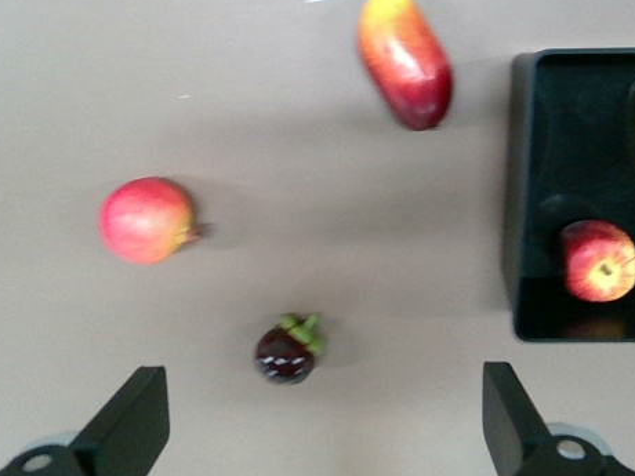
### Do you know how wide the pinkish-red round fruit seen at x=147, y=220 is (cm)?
9 centimeters

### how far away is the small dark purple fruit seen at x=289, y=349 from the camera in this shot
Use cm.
52 centimeters

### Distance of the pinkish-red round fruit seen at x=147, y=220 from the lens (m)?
0.47 meters

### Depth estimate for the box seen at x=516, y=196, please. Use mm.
454 millimeters

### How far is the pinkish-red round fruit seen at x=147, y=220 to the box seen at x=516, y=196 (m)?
0.32 meters

